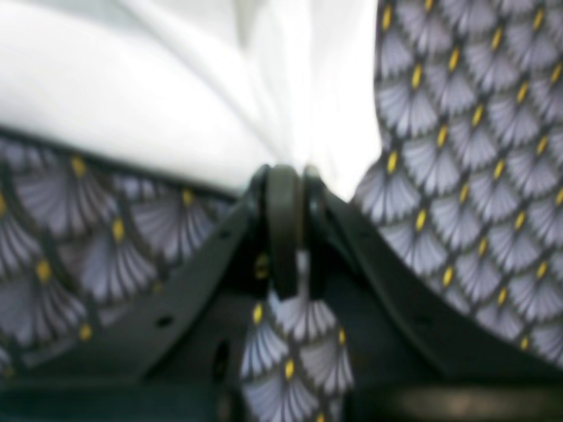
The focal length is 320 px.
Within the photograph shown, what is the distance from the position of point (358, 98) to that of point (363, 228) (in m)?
0.07

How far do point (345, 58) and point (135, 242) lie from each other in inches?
4.17

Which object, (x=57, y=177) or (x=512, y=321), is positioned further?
(x=512, y=321)

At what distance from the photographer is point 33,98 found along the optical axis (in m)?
0.11

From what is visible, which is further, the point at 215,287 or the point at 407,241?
the point at 407,241

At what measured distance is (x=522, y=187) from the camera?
0.15 m

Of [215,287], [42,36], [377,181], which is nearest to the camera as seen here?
[215,287]

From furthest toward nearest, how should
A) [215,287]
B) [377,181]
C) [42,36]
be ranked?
[377,181] → [42,36] → [215,287]

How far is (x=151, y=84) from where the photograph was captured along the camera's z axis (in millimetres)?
113

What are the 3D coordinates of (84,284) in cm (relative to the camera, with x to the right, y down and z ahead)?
(-6.9, 2.6, 11.7)

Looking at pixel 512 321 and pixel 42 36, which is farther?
pixel 512 321

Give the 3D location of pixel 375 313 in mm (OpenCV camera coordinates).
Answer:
(19, 21, 65)

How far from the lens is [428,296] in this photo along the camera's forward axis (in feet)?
0.20

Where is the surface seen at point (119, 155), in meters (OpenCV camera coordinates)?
(-0.056, -0.019, 0.114)

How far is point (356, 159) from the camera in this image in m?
0.13

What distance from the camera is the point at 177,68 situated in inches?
4.50

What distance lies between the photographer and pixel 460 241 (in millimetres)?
144

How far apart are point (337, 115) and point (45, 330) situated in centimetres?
13.0

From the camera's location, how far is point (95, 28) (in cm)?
11.0

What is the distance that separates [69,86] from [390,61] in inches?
4.82

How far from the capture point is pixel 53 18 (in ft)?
0.35

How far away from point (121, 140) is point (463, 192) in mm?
143

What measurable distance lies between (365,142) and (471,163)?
56 millimetres
